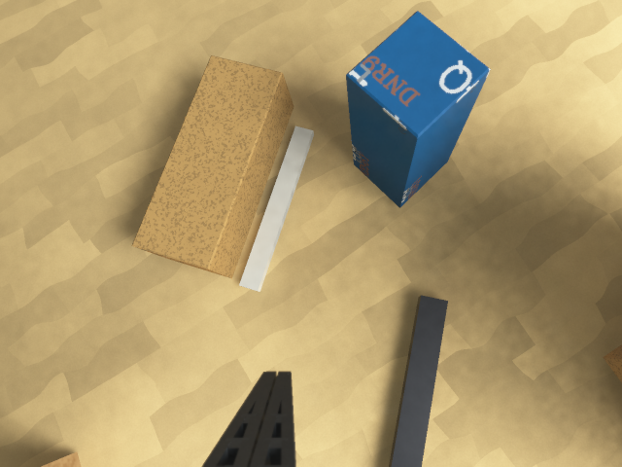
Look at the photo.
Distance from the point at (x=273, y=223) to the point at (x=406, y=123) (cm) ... 11.4 centimeters
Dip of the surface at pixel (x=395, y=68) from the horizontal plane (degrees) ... 0 degrees
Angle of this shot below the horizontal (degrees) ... 75 degrees
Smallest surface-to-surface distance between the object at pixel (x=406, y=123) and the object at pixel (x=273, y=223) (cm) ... 3.0 centimeters
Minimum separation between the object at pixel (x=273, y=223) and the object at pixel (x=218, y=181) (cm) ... 0.7 centimeters
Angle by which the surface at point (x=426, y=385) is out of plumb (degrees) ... 90 degrees
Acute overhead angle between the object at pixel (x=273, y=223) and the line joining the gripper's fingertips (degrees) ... 73 degrees
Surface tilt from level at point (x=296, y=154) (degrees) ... 0 degrees
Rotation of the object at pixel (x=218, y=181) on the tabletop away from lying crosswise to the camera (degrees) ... 72 degrees
